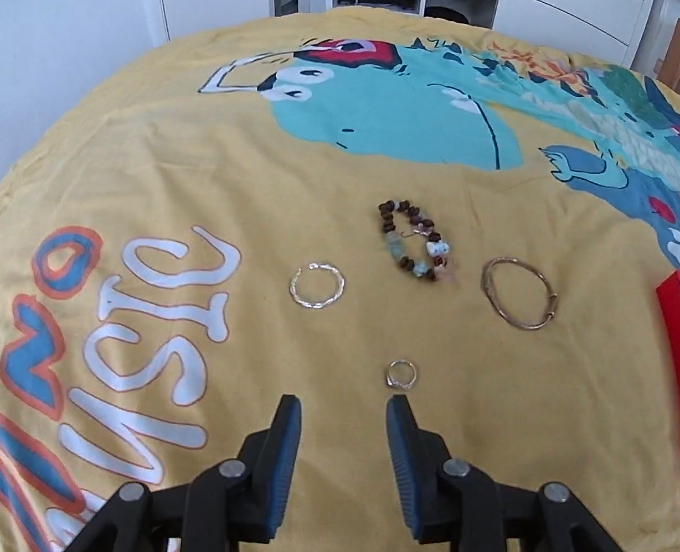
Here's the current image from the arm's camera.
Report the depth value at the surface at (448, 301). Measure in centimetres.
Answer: 23.9 cm.
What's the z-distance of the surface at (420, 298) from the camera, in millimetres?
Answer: 240 mm.
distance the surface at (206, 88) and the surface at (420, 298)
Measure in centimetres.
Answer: 46.3 cm.
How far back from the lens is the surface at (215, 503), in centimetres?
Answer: 5.9 cm.
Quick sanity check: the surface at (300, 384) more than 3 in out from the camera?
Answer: Yes.
